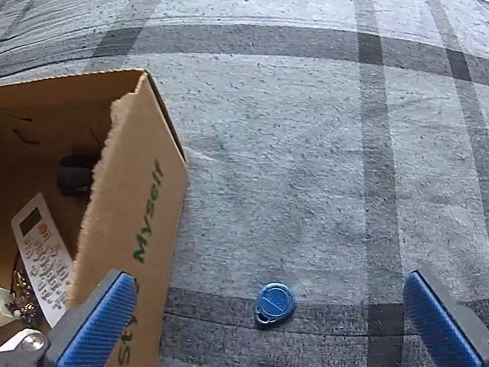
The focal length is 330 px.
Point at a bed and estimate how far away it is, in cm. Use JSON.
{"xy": [331, 74], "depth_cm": 32.5}
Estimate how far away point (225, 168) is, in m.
0.28
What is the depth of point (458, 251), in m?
0.24
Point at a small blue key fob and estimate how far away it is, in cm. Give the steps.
Location: (275, 304)
Endpoints: (254, 311), (293, 295)
Span in pixels = sqrt((293 - 254)^2 + (311 - 295)^2) = 42 px
Real span ≈ 3.0 cm
Depth = focal length * real span / span in pixels = 330 * 3.0 / 42 = 23.6 cm
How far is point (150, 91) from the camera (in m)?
0.18
